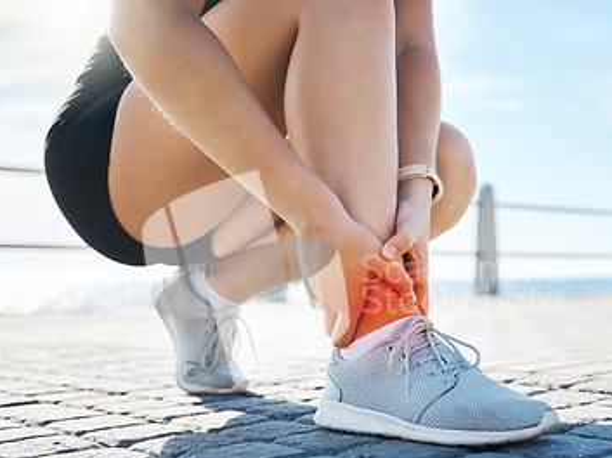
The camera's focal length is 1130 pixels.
How distant is the grey running shoe near column 427, row 394 from the shoe sole near column 420, row 432? Report lengths in cm. 4.1 cm
What's the distance to point column 193, row 51 from the camera position? Report lengths in cm. 114.0 cm
closest to cam between point column 172, row 271 and the shoe sole near column 420, row 432? the shoe sole near column 420, row 432
Camera distance of the grey running shoe near column 427, row 394? Report lengths in cm. 117.8 cm
Can you tell how far point column 338, row 273 is from the camera? Report lengths in cm. 117.6 cm
I'd like the distance from the camera to point column 323, row 214. Report lengths in cm. 116.6 cm
How far is point column 193, row 51 located from point column 338, row 273? Report lengths in cm. 27.0 cm
